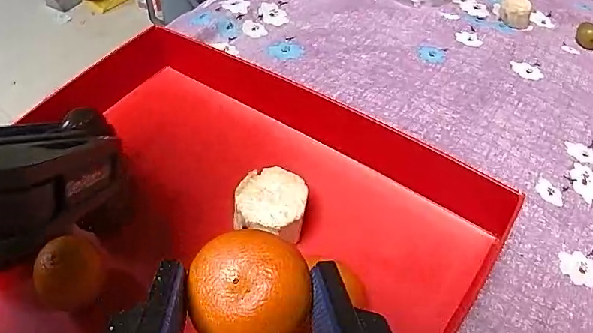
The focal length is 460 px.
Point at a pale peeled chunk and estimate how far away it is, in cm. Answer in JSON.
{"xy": [271, 202], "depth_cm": 19.2}
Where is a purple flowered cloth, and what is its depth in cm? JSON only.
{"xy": [513, 101], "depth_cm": 27.7}
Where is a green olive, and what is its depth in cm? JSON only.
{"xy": [586, 34], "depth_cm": 31.3}
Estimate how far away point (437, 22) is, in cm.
34.9
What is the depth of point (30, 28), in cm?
203.1
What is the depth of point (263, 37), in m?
0.348
